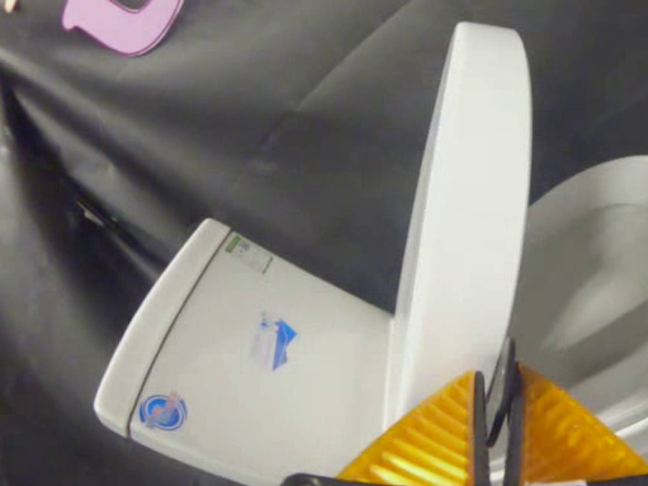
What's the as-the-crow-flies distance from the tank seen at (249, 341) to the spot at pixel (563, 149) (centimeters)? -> 59.0
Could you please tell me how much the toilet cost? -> Sorry, the photo doesn't show its price
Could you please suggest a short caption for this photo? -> White toilet on black sheeting
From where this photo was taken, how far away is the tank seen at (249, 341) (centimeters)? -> 47.3
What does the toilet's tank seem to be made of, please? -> Glazed white ceramic
